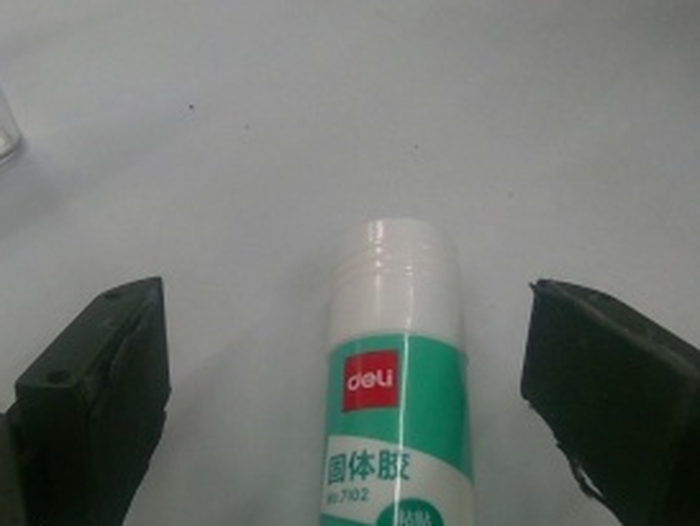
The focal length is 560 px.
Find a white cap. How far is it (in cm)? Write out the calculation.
Position in the image: (398, 286)
Endpoints: (338, 281), (461, 284)
Apparent size = sqrt((461 - 338)**2 + (284 - 281)**2) = 123 px
True size ~ 2.3 cm
Distance from the camera = focal length * true size / apparent size = 560 * 2.3 / 123 = 10.5 cm
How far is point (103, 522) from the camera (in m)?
0.07
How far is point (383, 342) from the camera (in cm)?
9.3
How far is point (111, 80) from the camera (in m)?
0.16
